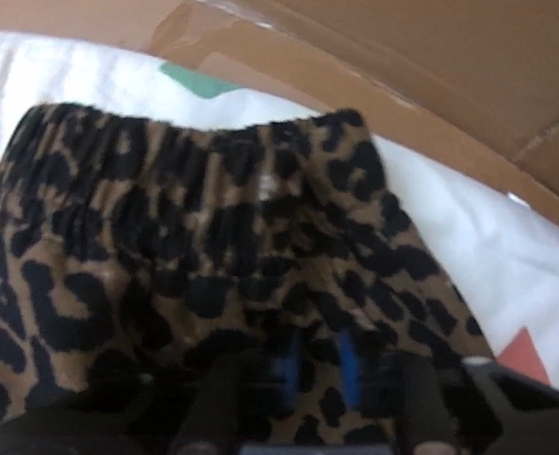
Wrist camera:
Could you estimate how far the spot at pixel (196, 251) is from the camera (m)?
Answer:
About 0.139 meters
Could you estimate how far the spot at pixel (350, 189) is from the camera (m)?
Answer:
About 0.154 meters
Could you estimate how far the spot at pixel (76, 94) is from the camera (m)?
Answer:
About 0.179 meters
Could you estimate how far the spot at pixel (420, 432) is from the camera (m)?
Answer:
About 0.064 meters
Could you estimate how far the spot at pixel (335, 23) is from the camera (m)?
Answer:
About 0.198 meters
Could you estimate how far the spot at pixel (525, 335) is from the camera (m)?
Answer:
About 0.155 meters
